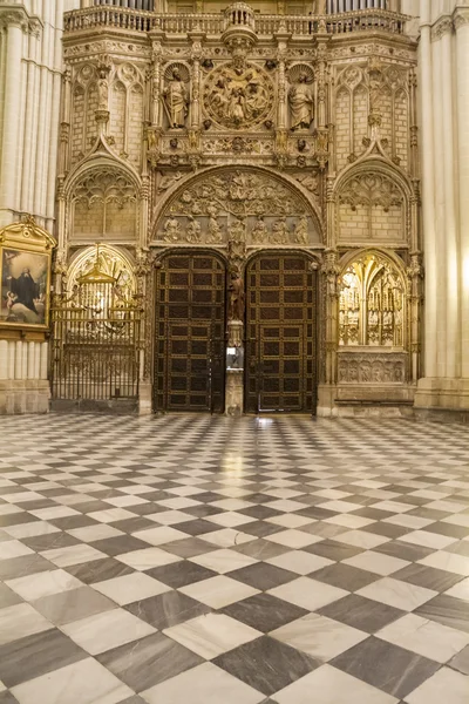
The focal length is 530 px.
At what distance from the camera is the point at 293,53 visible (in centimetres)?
1605

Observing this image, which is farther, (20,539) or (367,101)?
(367,101)

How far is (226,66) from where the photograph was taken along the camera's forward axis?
1609 centimetres

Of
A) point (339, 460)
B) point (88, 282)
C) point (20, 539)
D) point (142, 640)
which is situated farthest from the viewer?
point (88, 282)

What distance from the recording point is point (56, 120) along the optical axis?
15.7 m

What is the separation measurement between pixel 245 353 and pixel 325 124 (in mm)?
7124

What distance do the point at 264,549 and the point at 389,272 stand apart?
13.5m

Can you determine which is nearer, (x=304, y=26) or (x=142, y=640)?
(x=142, y=640)

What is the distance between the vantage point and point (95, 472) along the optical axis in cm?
614

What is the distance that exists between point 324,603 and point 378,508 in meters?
2.12

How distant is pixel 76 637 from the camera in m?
2.37

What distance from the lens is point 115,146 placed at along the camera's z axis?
15.8m

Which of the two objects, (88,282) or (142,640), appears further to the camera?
(88,282)

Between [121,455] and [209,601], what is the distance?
482cm

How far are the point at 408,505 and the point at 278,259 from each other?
11.7m

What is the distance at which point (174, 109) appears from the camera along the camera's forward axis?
15.9m

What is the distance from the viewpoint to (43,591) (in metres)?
2.87

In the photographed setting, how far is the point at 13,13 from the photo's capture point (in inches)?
564

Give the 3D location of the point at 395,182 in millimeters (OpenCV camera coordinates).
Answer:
(4777, -5021, 15805)

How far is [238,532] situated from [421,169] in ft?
47.2

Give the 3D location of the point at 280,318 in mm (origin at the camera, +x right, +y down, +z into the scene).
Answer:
(1364, -984, 15711)

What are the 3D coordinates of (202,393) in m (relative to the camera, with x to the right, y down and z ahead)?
(-0.93, 1.20, 15.41)

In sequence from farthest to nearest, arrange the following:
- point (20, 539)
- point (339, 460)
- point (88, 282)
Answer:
point (88, 282) > point (339, 460) > point (20, 539)
